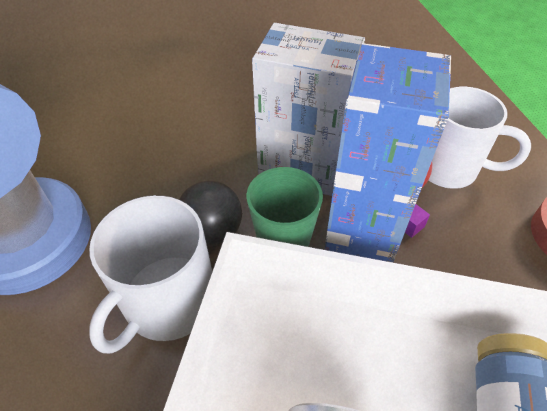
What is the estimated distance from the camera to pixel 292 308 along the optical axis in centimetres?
42.7

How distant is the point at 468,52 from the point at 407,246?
1608 mm

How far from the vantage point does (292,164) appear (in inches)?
19.46

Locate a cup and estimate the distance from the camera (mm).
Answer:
(284,205), 450 mm

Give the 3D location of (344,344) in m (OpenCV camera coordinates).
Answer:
(0.064, 0.124, 0.405)

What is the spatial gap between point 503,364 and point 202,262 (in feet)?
0.799

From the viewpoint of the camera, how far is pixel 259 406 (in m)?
0.373

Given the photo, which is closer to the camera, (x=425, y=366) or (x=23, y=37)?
(x=425, y=366)

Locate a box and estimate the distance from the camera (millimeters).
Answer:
(386, 147), 328 millimeters

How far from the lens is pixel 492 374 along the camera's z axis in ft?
1.121

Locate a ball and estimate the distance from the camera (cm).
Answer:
[214,209], 42.8 cm

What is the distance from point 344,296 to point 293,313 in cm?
5.0

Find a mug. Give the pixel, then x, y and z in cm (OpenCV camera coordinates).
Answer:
(149,257), at (-12.3, 5.1, 44.9)

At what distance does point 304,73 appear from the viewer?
401 millimetres

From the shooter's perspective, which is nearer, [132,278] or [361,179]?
[361,179]

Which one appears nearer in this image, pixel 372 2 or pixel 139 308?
pixel 139 308

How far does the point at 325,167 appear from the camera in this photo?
1.583ft

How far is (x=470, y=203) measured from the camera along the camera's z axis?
507 mm

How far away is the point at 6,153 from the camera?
1.154 feet

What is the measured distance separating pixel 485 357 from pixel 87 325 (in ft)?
1.138

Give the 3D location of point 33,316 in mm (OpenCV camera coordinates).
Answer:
(-226, 104, 427)
